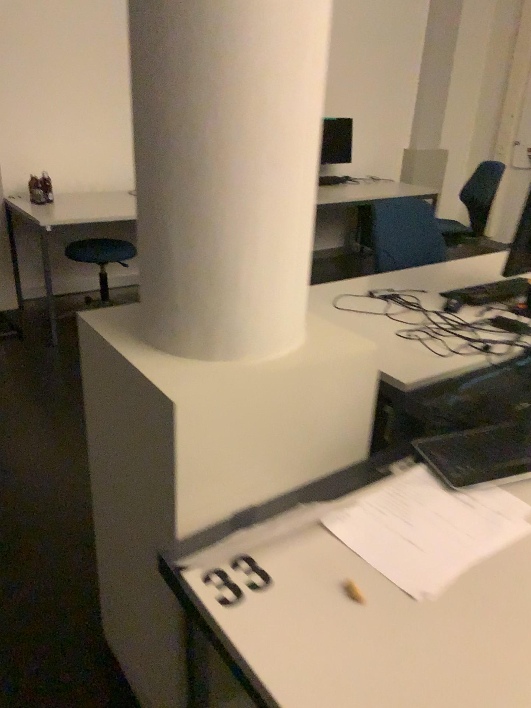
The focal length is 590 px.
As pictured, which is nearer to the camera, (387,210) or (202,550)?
(202,550)

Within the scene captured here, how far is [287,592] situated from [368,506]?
0.26 metres

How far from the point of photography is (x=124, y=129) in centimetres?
407

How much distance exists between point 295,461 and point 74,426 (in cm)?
178

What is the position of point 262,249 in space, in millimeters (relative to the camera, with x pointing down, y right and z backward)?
(-168, -3, -1012)

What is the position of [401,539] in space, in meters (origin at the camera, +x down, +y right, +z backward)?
(0.33, 0.23, -1.00)

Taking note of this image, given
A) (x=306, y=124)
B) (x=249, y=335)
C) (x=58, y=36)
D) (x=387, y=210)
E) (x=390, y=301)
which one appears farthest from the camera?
(x=58, y=36)

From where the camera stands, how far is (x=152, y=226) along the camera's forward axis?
3.39ft

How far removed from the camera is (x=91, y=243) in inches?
136

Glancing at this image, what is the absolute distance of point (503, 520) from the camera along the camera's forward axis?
1.07m

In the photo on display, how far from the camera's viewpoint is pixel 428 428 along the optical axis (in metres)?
1.58

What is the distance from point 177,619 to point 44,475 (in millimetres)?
1326

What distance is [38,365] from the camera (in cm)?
323

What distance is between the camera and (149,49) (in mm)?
917

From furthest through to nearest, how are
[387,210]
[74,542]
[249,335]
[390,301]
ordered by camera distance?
[387,210]
[390,301]
[74,542]
[249,335]

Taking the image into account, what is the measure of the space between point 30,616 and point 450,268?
207 cm

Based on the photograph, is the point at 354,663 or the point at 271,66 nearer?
the point at 354,663

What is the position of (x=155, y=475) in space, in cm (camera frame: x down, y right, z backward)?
(23, -20, -106)

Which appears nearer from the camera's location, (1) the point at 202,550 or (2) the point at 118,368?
(1) the point at 202,550

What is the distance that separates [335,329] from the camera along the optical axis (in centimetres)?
125

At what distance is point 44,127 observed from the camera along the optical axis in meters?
3.80

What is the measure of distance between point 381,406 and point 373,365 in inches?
12.7

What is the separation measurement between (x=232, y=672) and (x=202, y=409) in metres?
0.62
